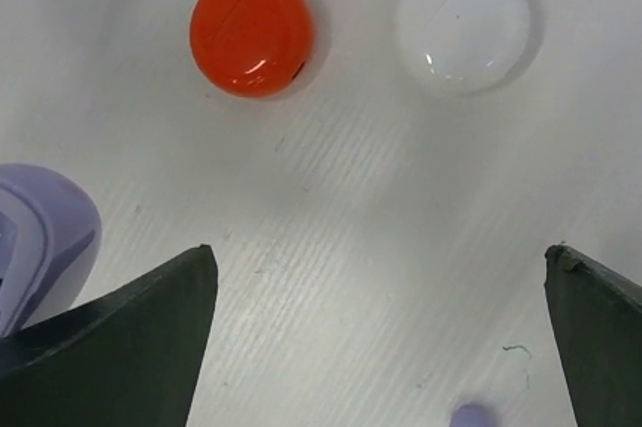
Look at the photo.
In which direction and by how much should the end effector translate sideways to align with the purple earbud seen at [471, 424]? right by 0.033 metres
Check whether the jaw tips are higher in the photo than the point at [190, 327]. yes
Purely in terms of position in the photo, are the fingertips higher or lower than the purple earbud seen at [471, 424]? higher
